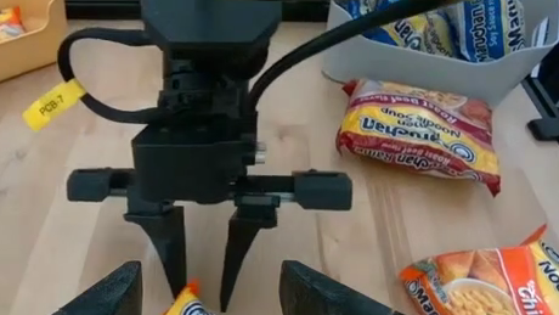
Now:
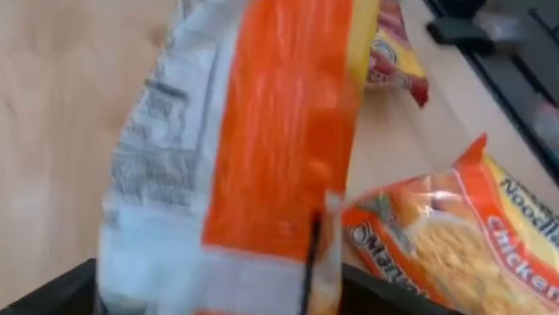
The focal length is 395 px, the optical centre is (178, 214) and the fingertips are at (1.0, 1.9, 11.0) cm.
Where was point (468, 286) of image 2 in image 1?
out of view
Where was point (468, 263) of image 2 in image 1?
out of view
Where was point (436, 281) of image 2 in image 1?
out of view
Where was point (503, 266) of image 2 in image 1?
out of view
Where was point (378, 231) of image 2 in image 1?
[425, 286]
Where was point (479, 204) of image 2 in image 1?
[514, 277]
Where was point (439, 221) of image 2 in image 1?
[473, 285]
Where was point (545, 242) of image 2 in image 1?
out of view
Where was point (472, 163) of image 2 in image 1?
[521, 246]
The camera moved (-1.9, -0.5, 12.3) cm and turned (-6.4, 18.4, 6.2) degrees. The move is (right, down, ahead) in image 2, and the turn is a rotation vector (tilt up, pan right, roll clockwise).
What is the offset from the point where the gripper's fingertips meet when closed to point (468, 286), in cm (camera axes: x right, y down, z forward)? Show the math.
Same point in image 1: out of view, so can't triangulate
Depth by eye: about 17.0 cm
Right of the camera: about 12.7 cm
Down from the camera: about 3.1 cm
Offset = (right, down, depth) - fingertips = (12.7, 3.1, 17.0) - (1.0, 1.9, 11.0) = (11.7, 1.2, 6.0) cm
Between the fingers? no
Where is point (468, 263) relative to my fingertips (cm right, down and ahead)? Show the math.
Same point in image 1: out of view, so can't triangulate
Depth by eye: about 17.9 cm
Right of the camera: about 13.3 cm
Down from the camera: about 2.3 cm
Offset = (right, down, depth) - fingertips = (13.3, 2.3, 17.9) - (1.0, 1.9, 11.0) = (12.3, 0.4, 6.9) cm
Between the fingers? no
